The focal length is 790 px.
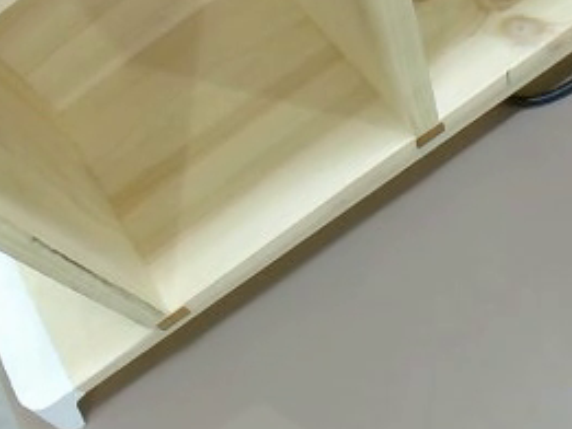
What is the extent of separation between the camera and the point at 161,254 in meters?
0.487

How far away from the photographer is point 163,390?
526 mm

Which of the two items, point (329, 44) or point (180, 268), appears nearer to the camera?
point (180, 268)

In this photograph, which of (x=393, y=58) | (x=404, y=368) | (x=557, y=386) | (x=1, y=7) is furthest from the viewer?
(x=404, y=368)

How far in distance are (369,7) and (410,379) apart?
0.240 meters

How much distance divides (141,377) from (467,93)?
28.8 cm

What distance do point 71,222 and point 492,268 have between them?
0.262m

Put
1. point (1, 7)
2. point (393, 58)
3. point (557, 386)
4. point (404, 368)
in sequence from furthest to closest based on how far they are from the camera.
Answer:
point (404, 368) > point (557, 386) > point (393, 58) > point (1, 7)

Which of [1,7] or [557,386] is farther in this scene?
[557,386]

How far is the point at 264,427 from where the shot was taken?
49.8 cm

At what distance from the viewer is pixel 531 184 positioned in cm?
50.6

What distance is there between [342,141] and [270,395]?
6.66 inches

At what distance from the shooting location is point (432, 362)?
0.484 m

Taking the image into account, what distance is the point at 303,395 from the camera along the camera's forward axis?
499mm

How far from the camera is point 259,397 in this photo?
1.660ft

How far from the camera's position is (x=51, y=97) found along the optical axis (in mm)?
539

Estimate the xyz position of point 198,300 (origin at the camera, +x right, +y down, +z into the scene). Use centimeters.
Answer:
(-5.3, 5.2, 47.8)

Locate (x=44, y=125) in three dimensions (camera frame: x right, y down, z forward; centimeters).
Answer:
(-15.2, -5.7, 48.4)

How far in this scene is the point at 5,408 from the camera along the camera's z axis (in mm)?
1558

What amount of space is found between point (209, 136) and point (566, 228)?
0.237 metres

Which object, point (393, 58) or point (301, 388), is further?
point (301, 388)

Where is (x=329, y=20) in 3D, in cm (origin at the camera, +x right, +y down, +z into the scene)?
(2.6, -11.7, 47.0)

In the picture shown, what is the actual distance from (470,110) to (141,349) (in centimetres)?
25.4
